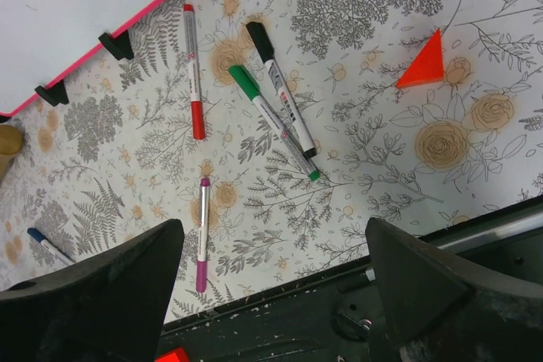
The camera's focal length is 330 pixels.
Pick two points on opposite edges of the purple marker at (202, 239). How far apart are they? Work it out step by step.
True size ≈ 14.3 cm
Edges: (201, 292), (205, 177)
Apparent size = sqrt((205 - 201)^2 + (292 - 177)^2) = 115 px
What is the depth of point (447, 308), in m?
0.08
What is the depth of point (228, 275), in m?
0.39
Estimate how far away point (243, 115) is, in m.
0.34
